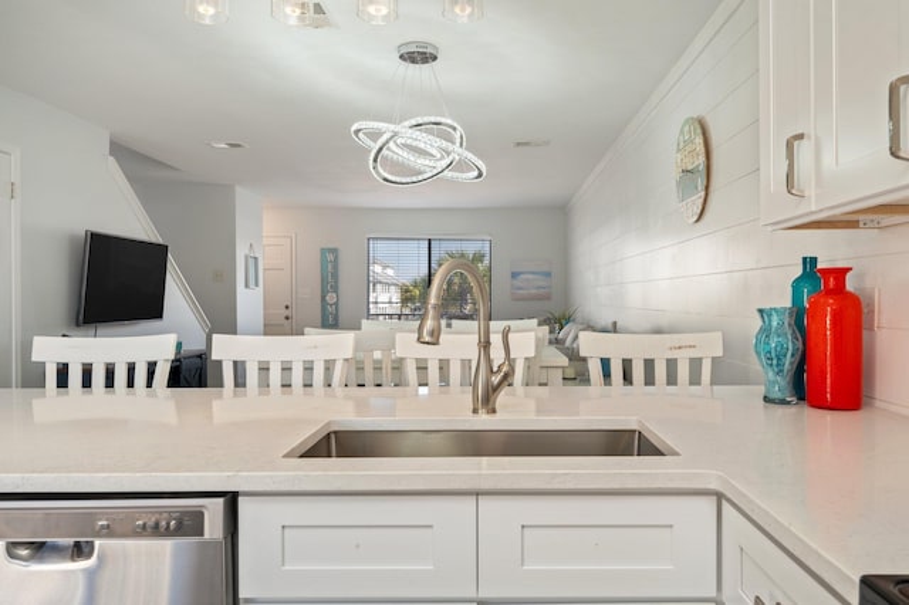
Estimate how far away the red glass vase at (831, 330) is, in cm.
134.9
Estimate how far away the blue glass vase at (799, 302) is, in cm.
154.2
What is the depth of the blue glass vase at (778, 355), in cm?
143.8
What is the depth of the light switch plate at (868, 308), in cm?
146.3
